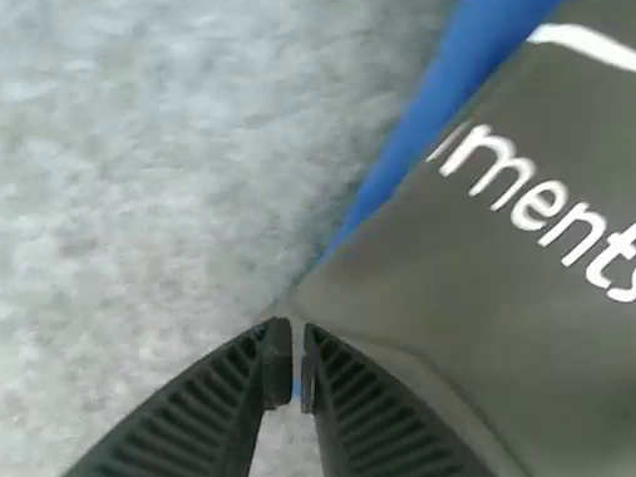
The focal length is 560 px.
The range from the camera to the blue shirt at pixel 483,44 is 0.135 metres.
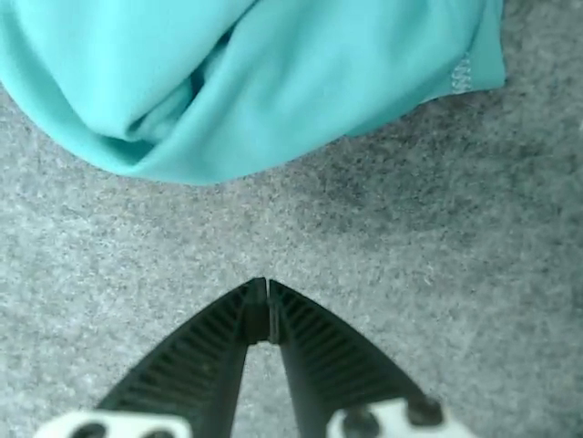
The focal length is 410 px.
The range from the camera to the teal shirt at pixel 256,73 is 0.115 metres.
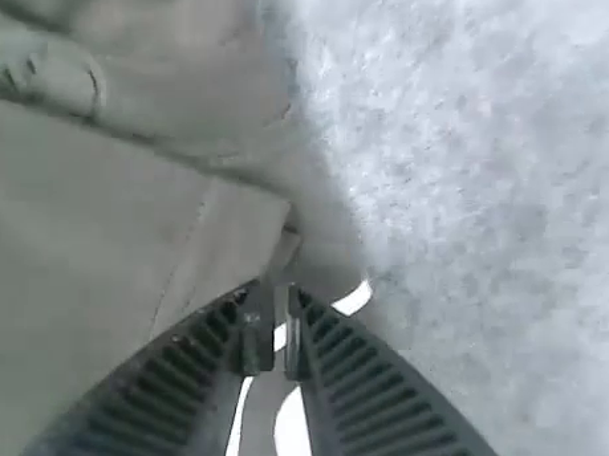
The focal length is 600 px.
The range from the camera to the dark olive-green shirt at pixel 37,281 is 0.137 metres.
